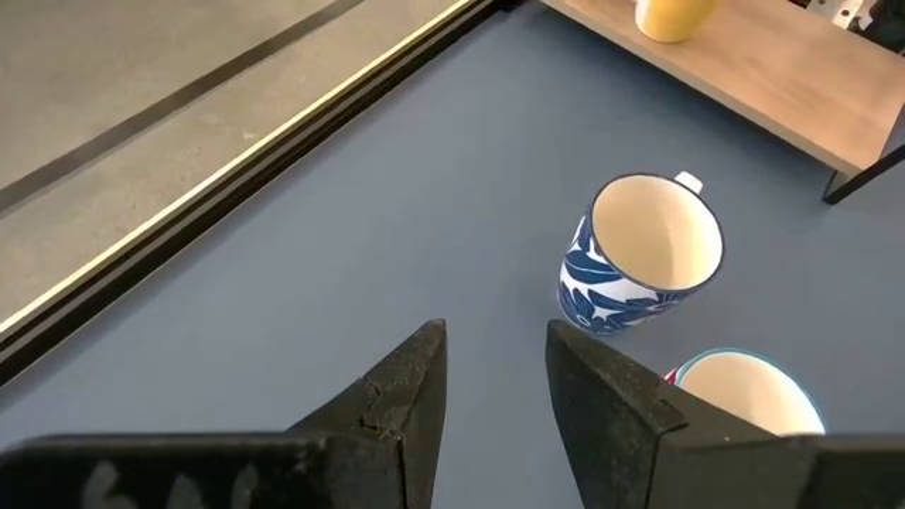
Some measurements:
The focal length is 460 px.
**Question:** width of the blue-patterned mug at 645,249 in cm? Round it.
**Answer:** About 10cm.

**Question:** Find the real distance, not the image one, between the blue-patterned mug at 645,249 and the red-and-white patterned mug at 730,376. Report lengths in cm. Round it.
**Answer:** About 9cm.

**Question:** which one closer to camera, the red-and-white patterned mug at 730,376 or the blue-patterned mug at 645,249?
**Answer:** The red-and-white patterned mug.

